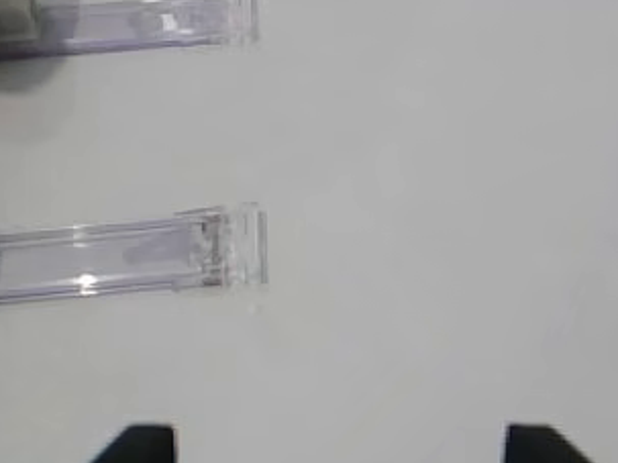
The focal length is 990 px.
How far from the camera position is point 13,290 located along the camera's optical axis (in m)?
0.39

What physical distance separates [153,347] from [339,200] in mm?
101

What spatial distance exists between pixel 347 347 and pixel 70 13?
0.24m

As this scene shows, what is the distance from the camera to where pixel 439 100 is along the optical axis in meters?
0.45

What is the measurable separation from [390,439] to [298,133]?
6.25 inches

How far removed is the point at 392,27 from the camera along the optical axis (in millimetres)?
488

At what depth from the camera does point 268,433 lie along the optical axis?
34.2cm

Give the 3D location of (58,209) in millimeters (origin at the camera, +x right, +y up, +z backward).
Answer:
(-104, 9, -418)

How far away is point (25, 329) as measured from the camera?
376 millimetres

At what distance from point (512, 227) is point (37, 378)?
0.19 meters

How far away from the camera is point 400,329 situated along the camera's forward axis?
14.53 inches

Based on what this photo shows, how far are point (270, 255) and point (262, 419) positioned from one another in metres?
0.07

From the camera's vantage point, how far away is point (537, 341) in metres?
0.36

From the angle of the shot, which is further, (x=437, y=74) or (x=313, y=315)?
(x=437, y=74)

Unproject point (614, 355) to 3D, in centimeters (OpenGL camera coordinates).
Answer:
(11.2, -4.5, -35.9)

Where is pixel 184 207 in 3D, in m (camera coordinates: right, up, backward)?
(-0.052, 0.010, -0.416)

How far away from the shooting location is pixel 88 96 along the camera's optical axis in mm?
463

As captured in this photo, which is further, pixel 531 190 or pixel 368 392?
pixel 531 190

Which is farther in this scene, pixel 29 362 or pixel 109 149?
pixel 109 149

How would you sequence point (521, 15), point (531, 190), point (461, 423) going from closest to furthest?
1. point (461, 423)
2. point (531, 190)
3. point (521, 15)

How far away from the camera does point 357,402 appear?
0.35 meters

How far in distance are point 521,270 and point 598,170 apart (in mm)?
67

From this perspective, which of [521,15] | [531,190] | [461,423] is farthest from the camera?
[521,15]
